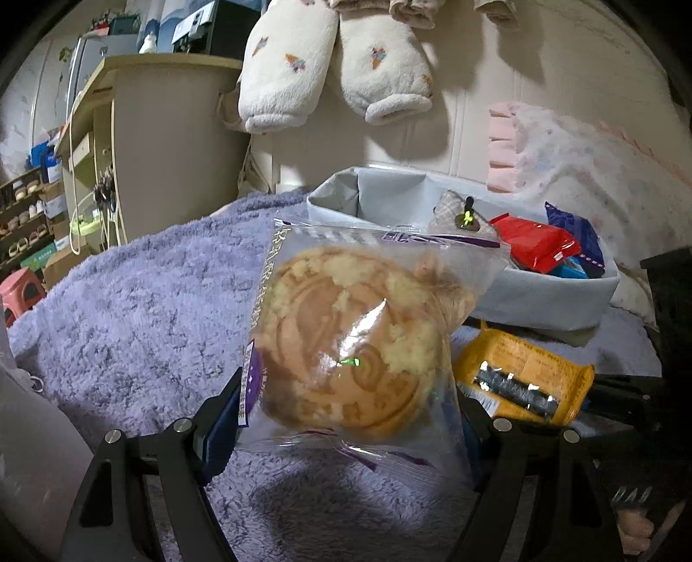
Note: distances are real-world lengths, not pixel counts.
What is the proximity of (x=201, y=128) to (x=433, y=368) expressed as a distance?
640mm

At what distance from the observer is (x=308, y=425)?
84mm

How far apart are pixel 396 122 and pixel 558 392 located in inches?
20.32

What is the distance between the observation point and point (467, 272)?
104mm

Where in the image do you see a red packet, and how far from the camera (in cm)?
(536, 246), 17.1 cm

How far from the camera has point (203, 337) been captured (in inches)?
7.88

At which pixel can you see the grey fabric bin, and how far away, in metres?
(558, 298), 0.165 metres

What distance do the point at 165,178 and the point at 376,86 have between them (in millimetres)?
448

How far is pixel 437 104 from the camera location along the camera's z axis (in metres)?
0.380

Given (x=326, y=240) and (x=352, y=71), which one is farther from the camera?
(x=352, y=71)

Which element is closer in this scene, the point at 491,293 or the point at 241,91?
the point at 491,293

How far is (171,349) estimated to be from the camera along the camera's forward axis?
0.183 metres

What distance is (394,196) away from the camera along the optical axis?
1.076ft

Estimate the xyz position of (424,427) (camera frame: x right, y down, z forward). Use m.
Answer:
(0.028, 0.045, 0.083)

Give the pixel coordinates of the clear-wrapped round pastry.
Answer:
(350, 346)

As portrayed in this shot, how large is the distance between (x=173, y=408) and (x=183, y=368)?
37mm

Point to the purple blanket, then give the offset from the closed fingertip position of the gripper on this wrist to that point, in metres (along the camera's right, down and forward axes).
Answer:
(143, 311), offset (-0.202, -0.022, 0.083)

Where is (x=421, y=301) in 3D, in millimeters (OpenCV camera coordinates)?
(29, 1, 96)

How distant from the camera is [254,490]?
0.108 m

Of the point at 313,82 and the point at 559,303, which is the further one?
the point at 313,82

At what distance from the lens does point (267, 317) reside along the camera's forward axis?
0.313 ft

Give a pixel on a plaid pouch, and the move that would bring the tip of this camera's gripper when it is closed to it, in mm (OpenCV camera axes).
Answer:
(458, 212), offset (106, -115, 89)
